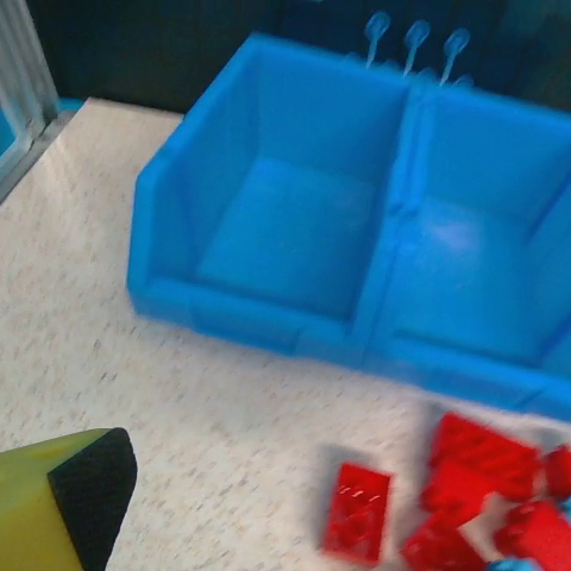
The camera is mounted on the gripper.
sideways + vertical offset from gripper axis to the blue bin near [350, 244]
left 0.5 centimeters, then down 8.0 centimeters

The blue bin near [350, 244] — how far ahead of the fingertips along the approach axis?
roughly 31.0 centimeters

